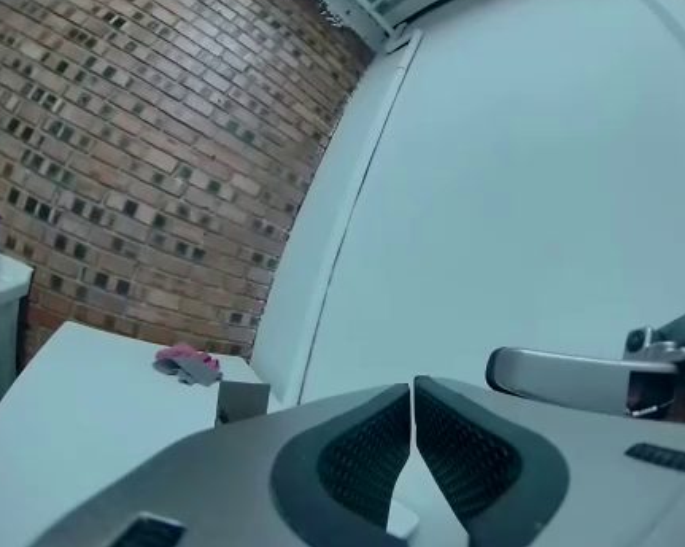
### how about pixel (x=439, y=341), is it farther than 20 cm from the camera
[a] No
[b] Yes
b

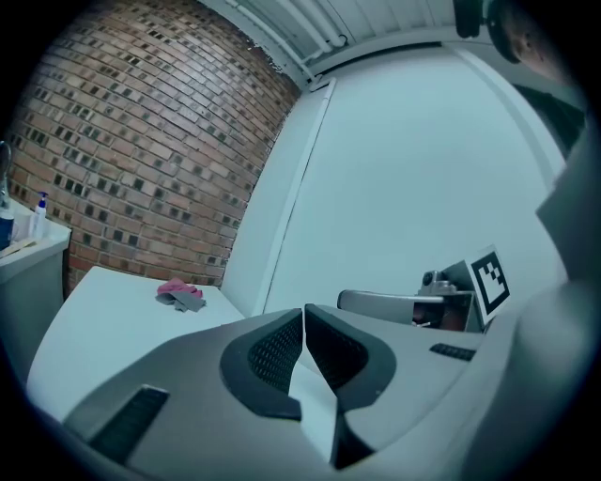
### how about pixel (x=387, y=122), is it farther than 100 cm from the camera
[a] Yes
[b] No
b

